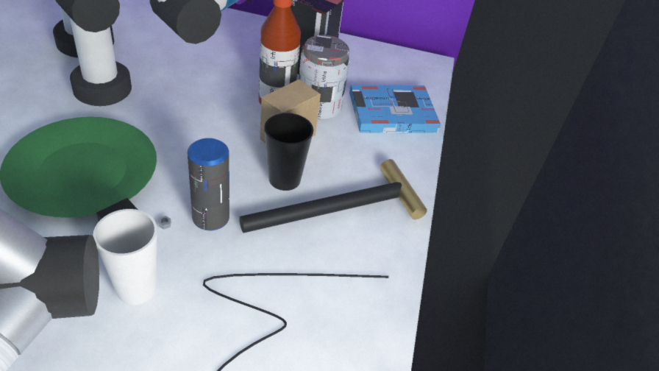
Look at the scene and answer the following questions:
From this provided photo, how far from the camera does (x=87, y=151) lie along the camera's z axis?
923 mm

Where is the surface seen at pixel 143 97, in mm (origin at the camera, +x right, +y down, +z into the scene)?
(-325, -154, 1038)

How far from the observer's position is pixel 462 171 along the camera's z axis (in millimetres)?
1997

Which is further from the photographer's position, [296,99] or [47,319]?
[296,99]

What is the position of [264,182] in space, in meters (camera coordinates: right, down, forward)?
(-0.101, -0.005, 0.924)

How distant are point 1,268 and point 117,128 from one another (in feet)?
1.439

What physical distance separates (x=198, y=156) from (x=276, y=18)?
30.7 centimetres

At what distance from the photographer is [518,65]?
8.262 feet

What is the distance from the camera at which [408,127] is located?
3.419 ft

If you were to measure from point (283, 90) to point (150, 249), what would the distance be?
1.231 ft

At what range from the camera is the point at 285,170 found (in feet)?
2.884

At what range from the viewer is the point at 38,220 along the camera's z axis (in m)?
0.822

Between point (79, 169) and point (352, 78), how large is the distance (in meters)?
0.527

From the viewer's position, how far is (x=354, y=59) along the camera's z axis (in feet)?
3.937

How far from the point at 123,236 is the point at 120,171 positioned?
20.0 centimetres

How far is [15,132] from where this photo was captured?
940mm

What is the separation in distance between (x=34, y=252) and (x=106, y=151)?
38.5 cm

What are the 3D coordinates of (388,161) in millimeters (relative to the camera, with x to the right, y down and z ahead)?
(95, -38, 952)

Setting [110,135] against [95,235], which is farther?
[110,135]

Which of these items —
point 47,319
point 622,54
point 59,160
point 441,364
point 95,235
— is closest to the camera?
point 47,319

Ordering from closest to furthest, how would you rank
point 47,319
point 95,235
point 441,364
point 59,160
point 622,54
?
point 47,319, point 95,235, point 59,160, point 622,54, point 441,364

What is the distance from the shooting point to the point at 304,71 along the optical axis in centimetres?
99.2
